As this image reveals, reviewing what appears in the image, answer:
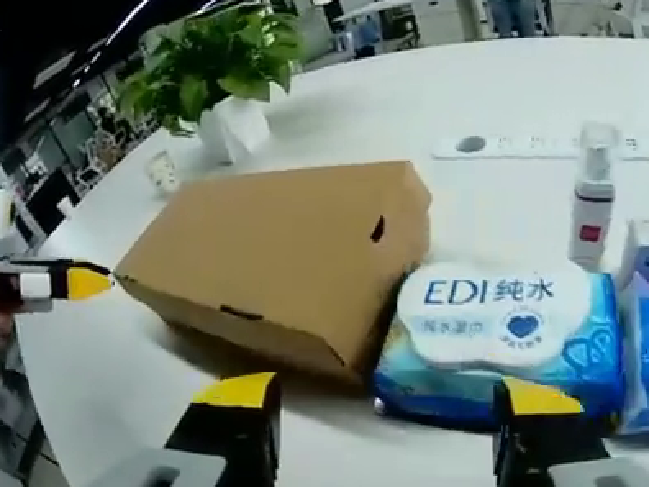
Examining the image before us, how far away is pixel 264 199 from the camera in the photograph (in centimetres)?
27.0

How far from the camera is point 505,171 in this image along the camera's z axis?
33.5cm

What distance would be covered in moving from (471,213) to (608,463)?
291mm

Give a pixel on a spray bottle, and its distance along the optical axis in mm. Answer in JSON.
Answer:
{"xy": [594, 197], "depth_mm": 160}

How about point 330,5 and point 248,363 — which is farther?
point 330,5

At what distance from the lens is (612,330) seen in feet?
0.424

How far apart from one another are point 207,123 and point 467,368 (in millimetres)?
620

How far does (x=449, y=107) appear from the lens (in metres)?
0.502

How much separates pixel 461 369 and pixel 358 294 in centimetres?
7.0

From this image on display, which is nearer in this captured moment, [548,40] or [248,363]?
[248,363]

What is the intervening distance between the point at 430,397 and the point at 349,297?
72 mm

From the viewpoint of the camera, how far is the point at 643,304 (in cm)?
12.8

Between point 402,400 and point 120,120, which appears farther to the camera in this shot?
point 120,120

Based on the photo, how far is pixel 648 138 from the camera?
26.5cm

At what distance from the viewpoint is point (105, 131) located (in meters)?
4.142

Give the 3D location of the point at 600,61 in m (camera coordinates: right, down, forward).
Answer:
(0.535, -0.362, 0.451)

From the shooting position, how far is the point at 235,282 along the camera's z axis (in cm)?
22.1

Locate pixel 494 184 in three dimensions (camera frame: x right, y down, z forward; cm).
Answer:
(17.7, -6.1, 32.9)
